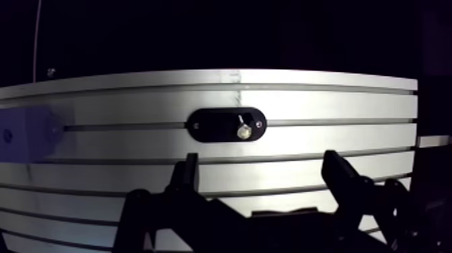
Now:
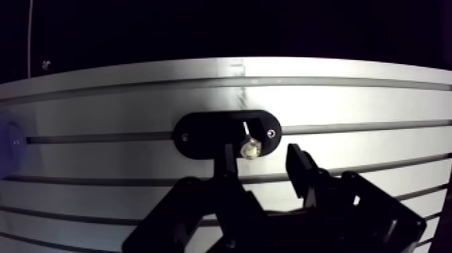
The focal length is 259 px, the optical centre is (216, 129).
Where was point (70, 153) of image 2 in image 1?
[103, 138]
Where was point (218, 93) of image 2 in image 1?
[220, 94]
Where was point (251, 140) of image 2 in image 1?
[245, 125]
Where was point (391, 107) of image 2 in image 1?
[354, 107]
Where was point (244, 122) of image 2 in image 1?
[239, 115]
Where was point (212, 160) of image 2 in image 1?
[216, 143]
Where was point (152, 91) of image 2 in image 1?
[172, 92]
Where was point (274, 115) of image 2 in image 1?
[261, 111]
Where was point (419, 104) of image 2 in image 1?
[379, 105]
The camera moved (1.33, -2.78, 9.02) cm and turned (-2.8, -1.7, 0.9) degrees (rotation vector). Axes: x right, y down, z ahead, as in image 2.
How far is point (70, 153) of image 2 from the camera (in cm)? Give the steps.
Match in image 1: (103, 138)
Lens distortion: too large to triangulate
Depth by eye: about 25.6 cm
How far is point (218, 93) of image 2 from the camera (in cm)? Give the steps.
Match in image 1: (220, 94)
Lens distortion: small
With the camera's turn undone = (220, 94) rotated by (2.8, 1.7, -0.9) degrees = (227, 81)
Disparity in y = 81 - 93 = -12 px
Pixels from centre = 81 - 129 = -48 px
Depth = (focal length * move down - pixels from centre * move ahead) / disparity = (259 * (-2.78) - (-48) * 9.02) / (-12) = (-720.02 - (-432.96)) / (-12) = -287.06 / (-12) = 23.9 cm
